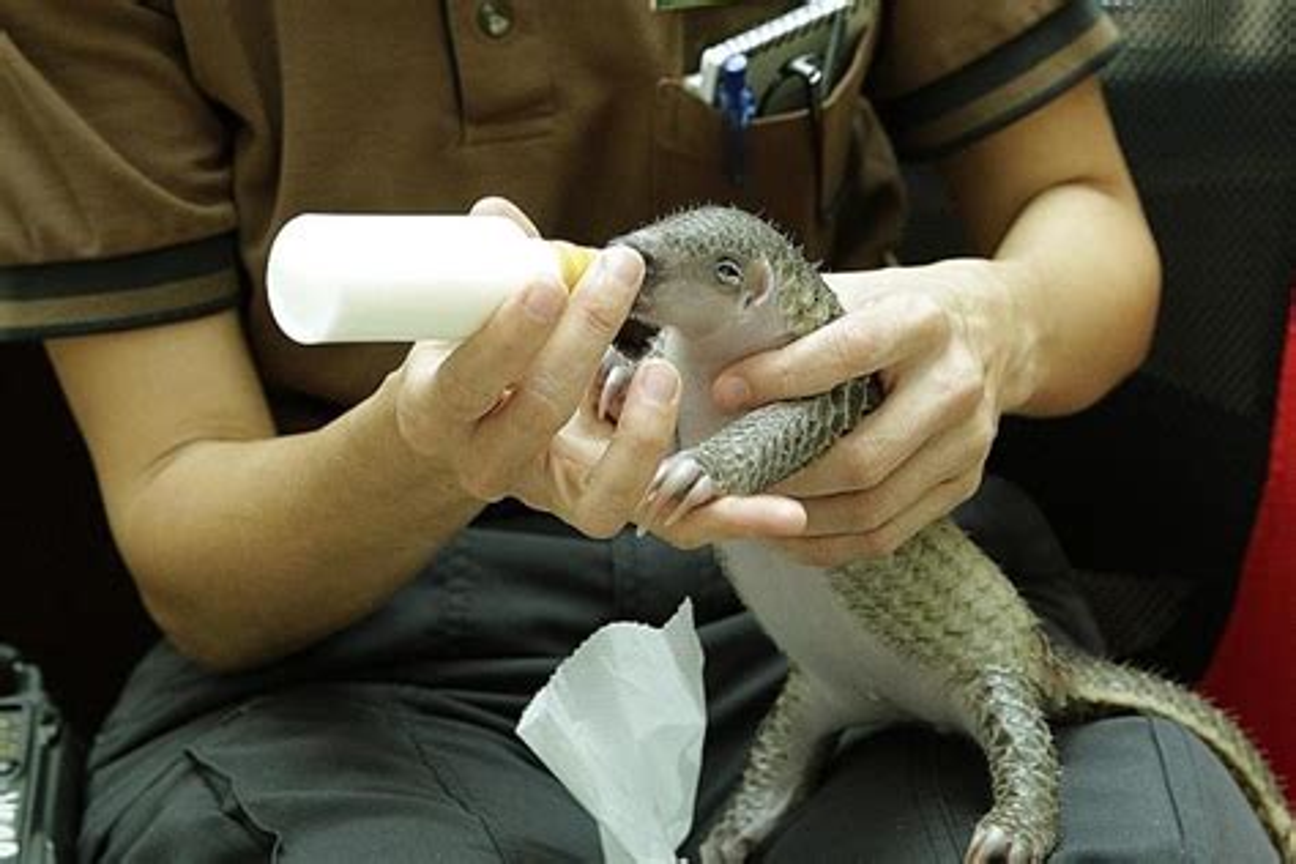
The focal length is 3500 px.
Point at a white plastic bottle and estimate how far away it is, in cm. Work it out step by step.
Position in the image: (403, 274)
Edge pixels: (266, 282), (591, 258)
Size in the image = √((591 − 266)² + (282 − 258)²) = 326 px
Actual size ≈ 11.8 cm
Depth = focal length × actual size / size in the image = 3500 × 11.8 / 326 = 126.7 cm
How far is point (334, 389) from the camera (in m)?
1.62
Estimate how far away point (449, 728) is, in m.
1.58
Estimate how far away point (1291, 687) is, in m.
1.76
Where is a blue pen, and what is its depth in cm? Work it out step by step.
Position in the image: (734, 113)
Edge pixels: (734, 56), (736, 184)
Size in the image = √((736 − 734)² + (184 − 56)²) = 128 px
Actual size ≈ 5.8 cm
Depth = focal length × actual size / size in the image = 3500 × 5.8 / 128 = 158.6 cm
